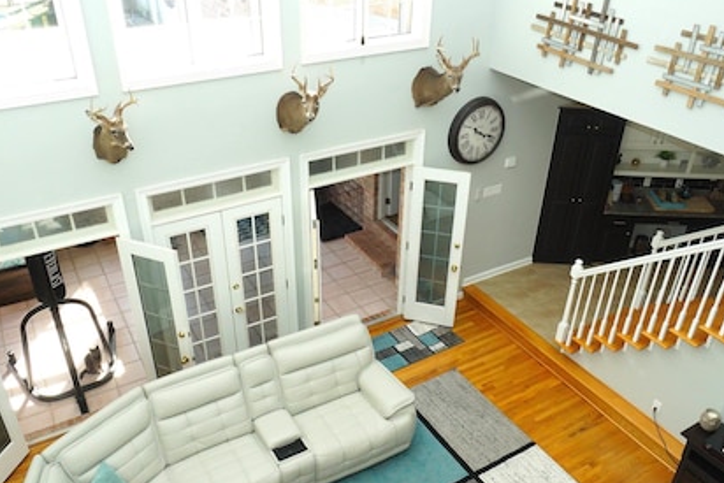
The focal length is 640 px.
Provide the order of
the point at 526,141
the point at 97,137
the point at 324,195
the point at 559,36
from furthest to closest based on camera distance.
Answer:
1. the point at 324,195
2. the point at 526,141
3. the point at 559,36
4. the point at 97,137

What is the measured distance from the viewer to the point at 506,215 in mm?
7600

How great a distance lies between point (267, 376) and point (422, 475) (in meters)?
1.54

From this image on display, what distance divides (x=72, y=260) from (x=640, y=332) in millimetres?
6948

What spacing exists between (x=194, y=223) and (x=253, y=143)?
883mm

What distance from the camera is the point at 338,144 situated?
6.05 m

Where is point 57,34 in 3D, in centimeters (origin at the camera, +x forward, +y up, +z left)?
(464, 149, 220)

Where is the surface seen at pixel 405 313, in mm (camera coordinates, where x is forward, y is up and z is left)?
(7319, -827, -491)

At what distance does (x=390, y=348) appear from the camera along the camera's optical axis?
271 inches

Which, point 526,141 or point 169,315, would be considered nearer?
point 169,315

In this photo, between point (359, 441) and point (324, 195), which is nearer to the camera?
point (359, 441)

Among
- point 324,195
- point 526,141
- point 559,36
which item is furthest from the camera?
point 324,195

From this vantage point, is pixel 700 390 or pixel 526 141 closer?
pixel 700 390

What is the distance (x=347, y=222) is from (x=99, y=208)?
482 centimetres

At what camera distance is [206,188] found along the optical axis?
564 cm

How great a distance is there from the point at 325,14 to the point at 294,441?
12.1 ft

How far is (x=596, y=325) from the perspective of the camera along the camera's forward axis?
6.44m

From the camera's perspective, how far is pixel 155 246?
5.14 metres

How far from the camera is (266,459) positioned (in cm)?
495

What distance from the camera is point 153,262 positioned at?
524cm

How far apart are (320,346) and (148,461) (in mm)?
1608

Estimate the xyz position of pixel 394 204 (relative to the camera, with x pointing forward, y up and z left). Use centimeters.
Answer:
(904, 51, -46)

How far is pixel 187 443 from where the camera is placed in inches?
196
